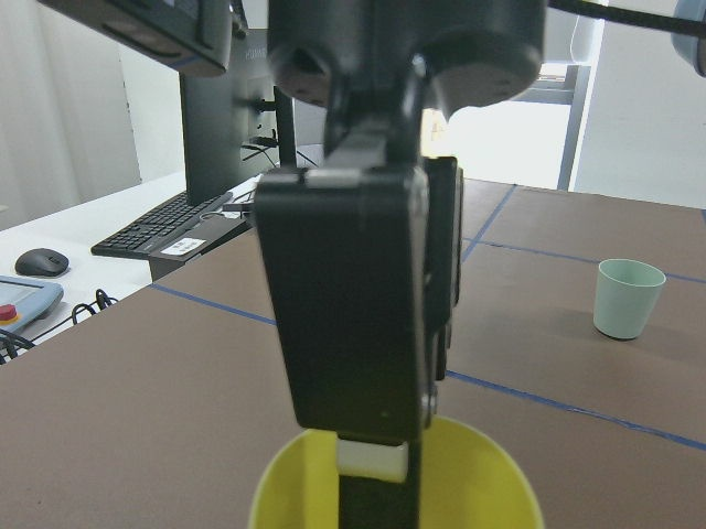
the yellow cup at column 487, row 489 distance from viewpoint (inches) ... 6
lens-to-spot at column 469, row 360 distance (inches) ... 24
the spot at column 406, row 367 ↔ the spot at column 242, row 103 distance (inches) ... 41
